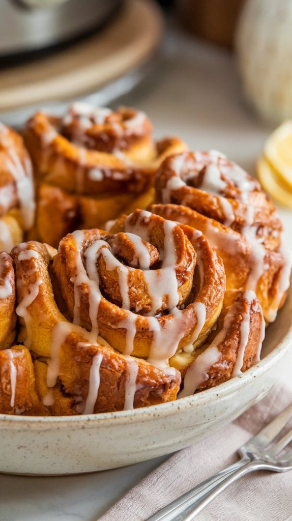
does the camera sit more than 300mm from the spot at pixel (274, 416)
Yes
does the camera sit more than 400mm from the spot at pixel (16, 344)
Yes
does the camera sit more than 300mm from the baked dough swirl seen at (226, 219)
Yes
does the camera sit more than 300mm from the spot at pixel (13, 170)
Yes
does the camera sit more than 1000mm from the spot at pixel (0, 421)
No
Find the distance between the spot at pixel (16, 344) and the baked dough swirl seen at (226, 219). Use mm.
Around 137mm
